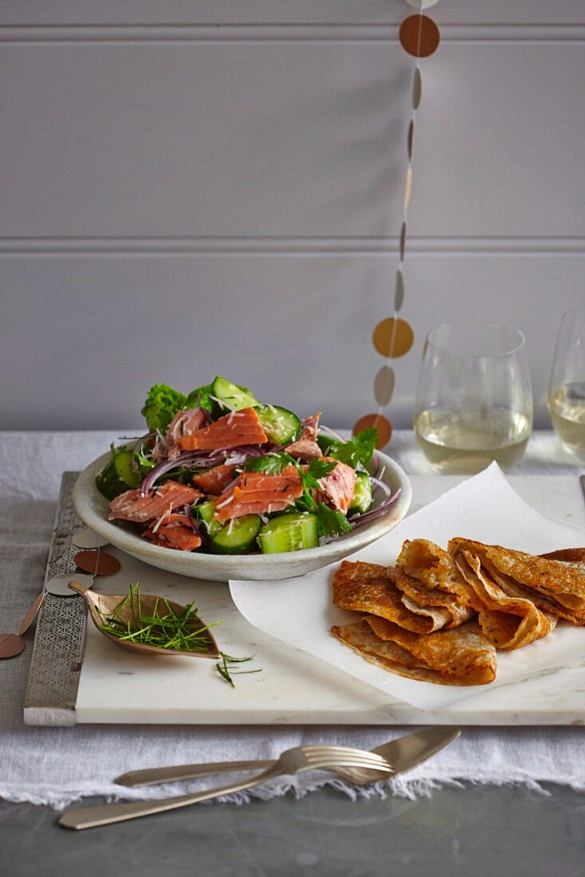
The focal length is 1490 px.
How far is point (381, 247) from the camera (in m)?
1.402
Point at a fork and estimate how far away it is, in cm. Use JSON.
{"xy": [277, 769], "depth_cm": 91.8}
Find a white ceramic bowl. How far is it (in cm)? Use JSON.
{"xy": [238, 561], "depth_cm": 105.1}
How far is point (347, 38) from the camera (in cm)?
131.9
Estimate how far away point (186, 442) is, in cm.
112.4
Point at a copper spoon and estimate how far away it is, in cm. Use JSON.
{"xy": [127, 616], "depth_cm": 104.7}
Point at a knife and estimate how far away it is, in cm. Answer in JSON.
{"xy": [390, 752], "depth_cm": 94.4}
